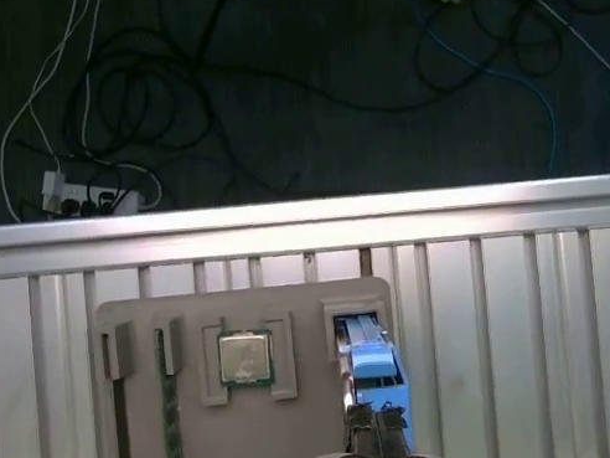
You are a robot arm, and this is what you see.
I want to know how far the disk at (367, 348) is from the small square silver chip at (243, 358).
15.1cm
For my lab report, what is the width of the small square silver chip at (243, 358)?
3.4cm
What's the camera depth reading for the small square silver chip at (243, 358)?
32.8cm
What is the Euclidean distance between the long green memory stick at (167, 416) and the flat grey plastic tray at (295, 453)?
9.1cm
